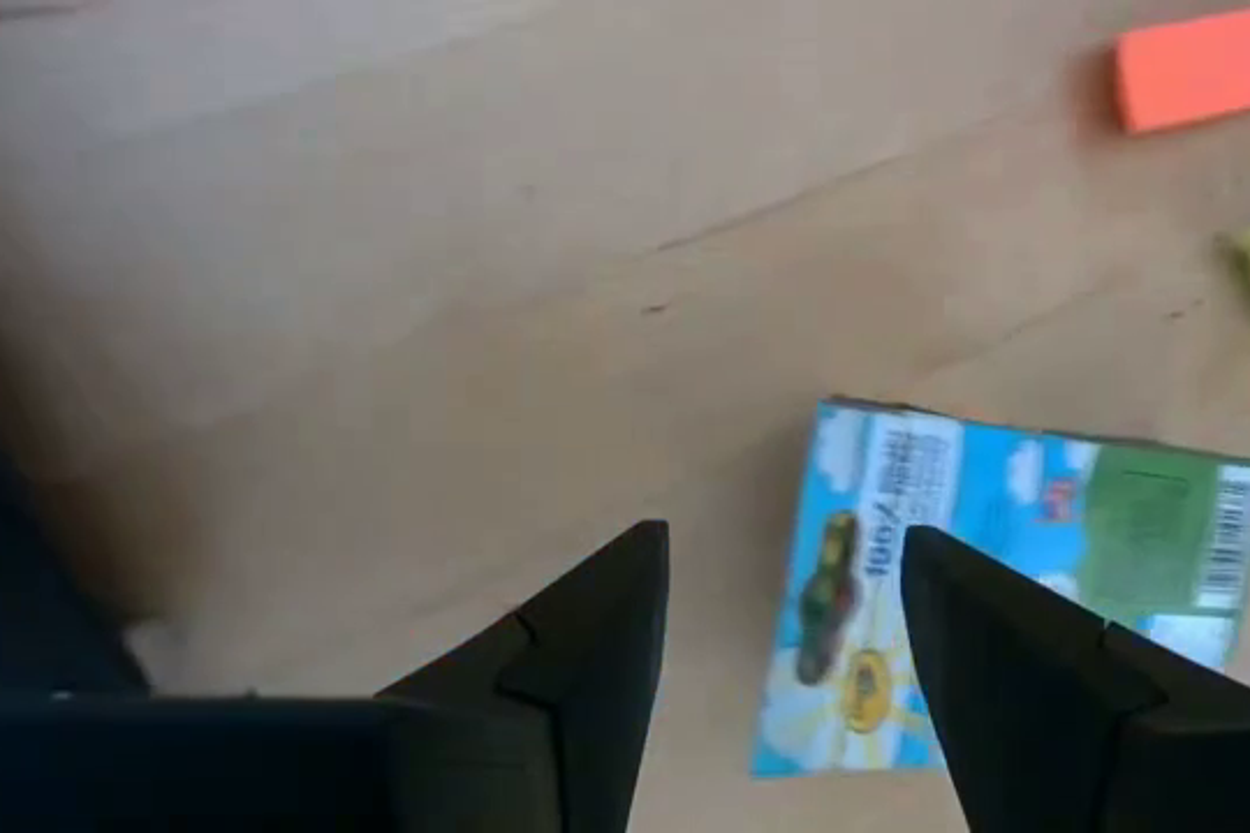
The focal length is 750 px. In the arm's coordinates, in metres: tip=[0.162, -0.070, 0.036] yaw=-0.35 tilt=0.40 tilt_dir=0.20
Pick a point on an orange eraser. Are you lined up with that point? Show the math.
Orange eraser: at (1207, 68)
Where the gripper would land: (677, 481)
Offset right in the picture ~ 0.123 m
Offset up in the picture ~ 0.091 m
Picture right, in the arm's axes = (cos(yaw), sin(yaw)) = (cos(-0.35), sin(-0.35)) = (0.939, -0.343)
Picture up, in the arm's axes = (-sin(yaw), cos(yaw)) = (0.343, 0.939)
Move = offset right * picture right + offset up * picture up = 0.123 * (0.939, -0.343) + 0.091 * (0.343, 0.939) = (0.147, 0.043) m
Target = tip + move = (0.162, -0.070) + (0.147, 0.043) = (0.309, -0.027) m
Length of the move = sqrt(0.147**2 + 0.043**2) = 0.153 m
Lined up (within 0.02 m)? 0.153 >= 0.02, so no
